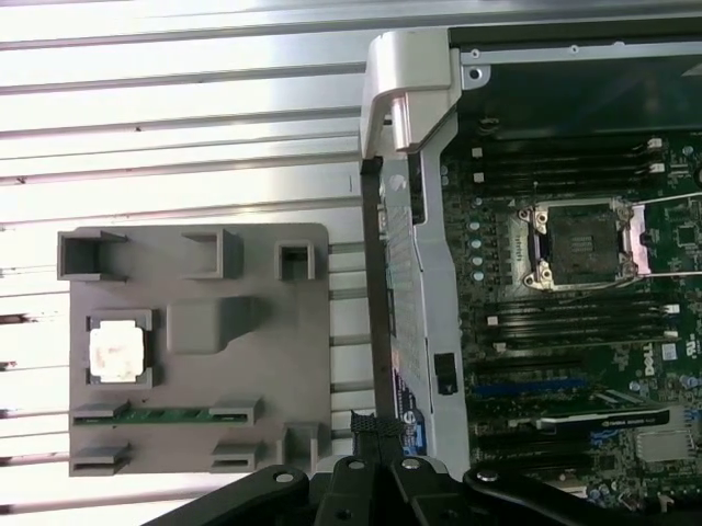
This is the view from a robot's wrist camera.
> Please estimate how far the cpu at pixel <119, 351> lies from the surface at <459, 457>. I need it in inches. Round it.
11 inches
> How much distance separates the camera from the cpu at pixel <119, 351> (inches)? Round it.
14 inches
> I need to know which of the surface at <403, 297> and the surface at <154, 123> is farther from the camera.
the surface at <154, 123>
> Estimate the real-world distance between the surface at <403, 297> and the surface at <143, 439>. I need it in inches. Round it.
10 inches
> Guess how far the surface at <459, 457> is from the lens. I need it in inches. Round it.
8 inches
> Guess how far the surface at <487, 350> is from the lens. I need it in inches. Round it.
14 inches
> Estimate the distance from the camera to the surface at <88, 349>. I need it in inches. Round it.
14 inches
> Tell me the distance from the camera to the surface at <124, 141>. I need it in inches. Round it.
15 inches
